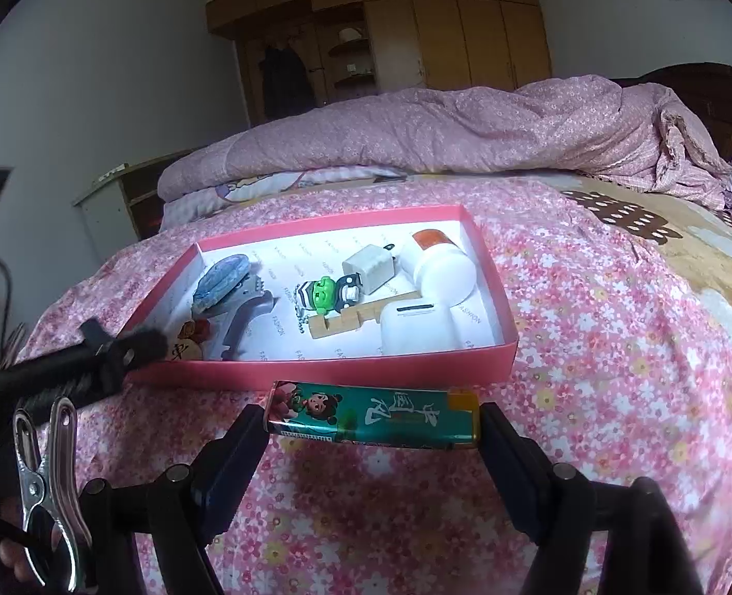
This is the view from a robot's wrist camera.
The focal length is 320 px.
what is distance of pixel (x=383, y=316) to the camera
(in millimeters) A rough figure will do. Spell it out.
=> one hundred ninety millimetres
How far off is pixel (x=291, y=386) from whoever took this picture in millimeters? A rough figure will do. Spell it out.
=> one hundred eight millimetres
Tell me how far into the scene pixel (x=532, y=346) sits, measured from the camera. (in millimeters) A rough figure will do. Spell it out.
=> one hundred seventy-four millimetres
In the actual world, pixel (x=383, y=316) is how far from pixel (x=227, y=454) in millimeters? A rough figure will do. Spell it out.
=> one hundred thirty-one millimetres
